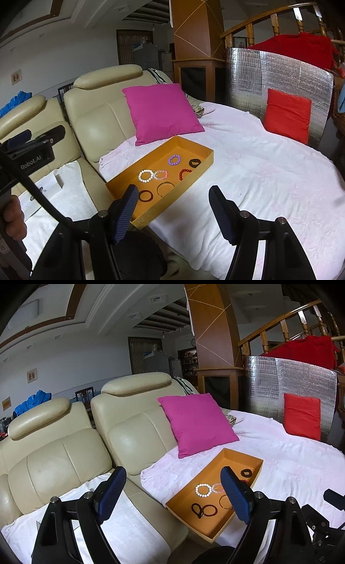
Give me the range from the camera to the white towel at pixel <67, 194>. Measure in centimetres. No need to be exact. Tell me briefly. About 40 cm.
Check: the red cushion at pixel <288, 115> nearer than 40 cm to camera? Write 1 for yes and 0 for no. 0
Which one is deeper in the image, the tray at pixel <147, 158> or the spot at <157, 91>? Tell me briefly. The spot at <157, 91> is the farther one.
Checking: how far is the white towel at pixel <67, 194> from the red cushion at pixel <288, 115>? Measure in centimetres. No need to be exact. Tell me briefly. Close to 138 cm.
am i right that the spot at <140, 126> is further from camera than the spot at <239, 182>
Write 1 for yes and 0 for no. 1
